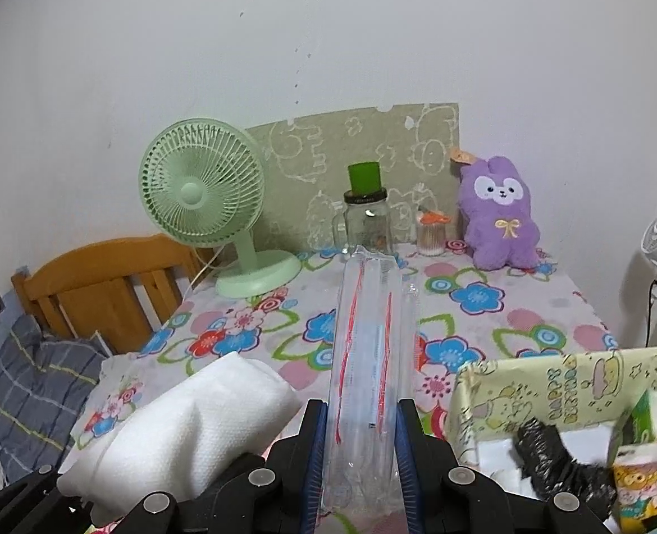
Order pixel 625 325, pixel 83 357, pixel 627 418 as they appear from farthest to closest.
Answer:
pixel 83 357 → pixel 625 325 → pixel 627 418

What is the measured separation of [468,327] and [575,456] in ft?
0.74

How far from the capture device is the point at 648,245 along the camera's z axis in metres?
0.48

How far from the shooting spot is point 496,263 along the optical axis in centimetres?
52.7

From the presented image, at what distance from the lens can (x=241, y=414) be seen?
103 millimetres

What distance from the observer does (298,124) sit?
0.64m

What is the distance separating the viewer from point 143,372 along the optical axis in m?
0.45

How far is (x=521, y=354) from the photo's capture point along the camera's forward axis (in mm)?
346

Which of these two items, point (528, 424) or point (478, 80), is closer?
point (528, 424)

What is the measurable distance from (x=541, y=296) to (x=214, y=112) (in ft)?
2.28

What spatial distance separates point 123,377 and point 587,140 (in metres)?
0.95

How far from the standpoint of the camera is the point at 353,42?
1.818 ft

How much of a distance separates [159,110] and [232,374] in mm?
759

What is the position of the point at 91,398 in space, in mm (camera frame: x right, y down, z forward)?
(-614, 300, 682)

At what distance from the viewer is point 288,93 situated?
61.6cm

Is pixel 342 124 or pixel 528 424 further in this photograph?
pixel 342 124

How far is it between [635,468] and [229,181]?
1.808 feet

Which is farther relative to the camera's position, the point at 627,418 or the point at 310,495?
the point at 627,418

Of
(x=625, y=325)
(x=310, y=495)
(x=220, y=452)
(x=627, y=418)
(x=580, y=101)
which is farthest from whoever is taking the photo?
(x=625, y=325)

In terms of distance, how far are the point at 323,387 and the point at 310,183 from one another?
44.5 centimetres

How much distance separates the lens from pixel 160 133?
45.9 centimetres

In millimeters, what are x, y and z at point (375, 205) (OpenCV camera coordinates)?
(74, -99, 549)

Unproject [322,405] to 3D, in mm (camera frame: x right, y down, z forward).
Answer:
(-3, 46, 109)
